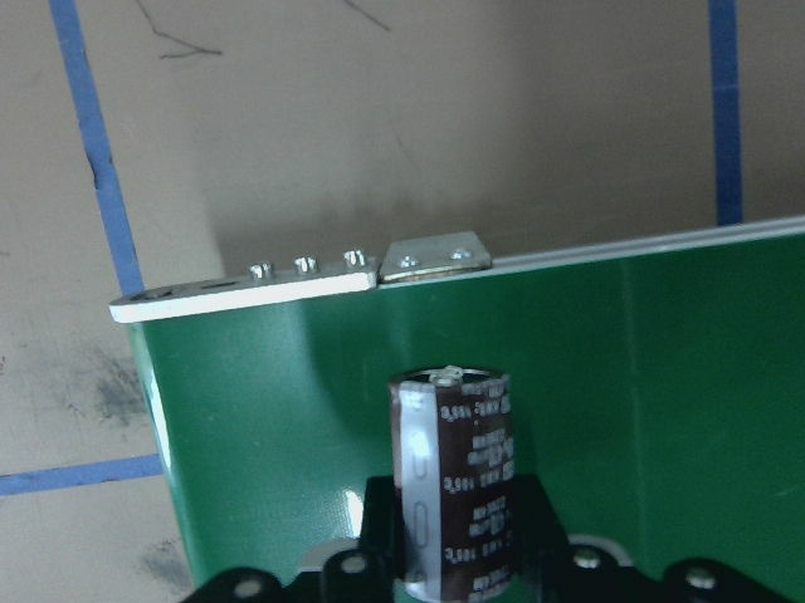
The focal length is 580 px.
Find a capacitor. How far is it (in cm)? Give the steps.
Location: (450, 411)
Endpoints: (396, 487), (511, 481)
Apparent size = √((511 − 396)² + (487 − 481)²) = 115 px
Physical size ≈ 2.7 cm
Distance from the camera = focal length × physical size ÷ apparent size = 580 × 2.7 ÷ 115 = 13.6 cm
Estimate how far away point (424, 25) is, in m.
0.22
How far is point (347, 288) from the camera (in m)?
0.17
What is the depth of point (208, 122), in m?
0.23
